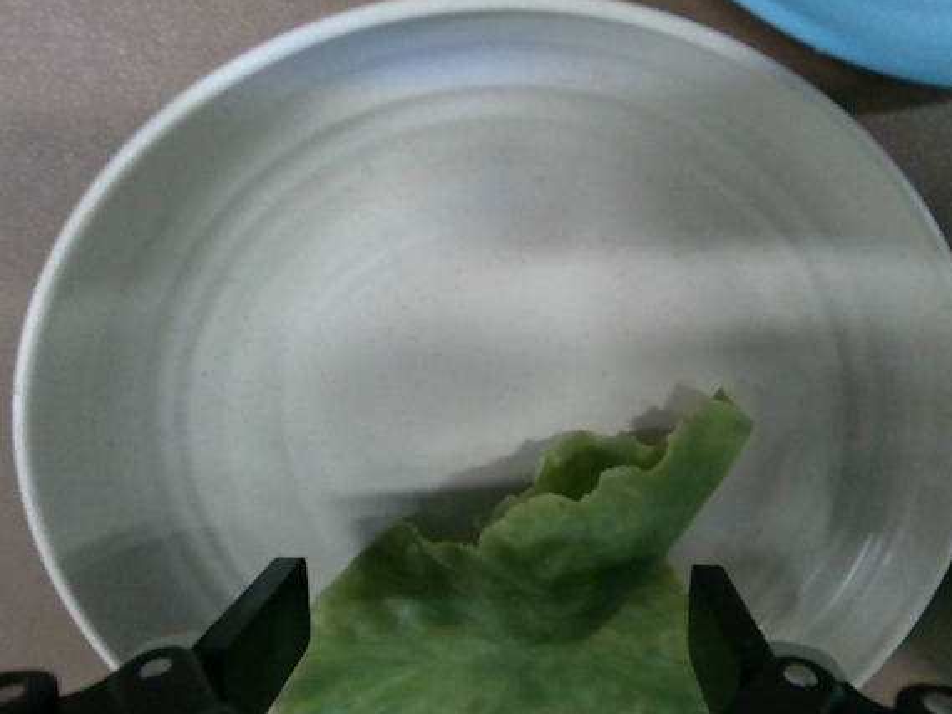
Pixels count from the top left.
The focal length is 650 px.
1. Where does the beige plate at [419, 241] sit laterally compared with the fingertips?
Left by 14 mm
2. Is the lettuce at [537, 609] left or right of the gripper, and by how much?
Right by 10 mm
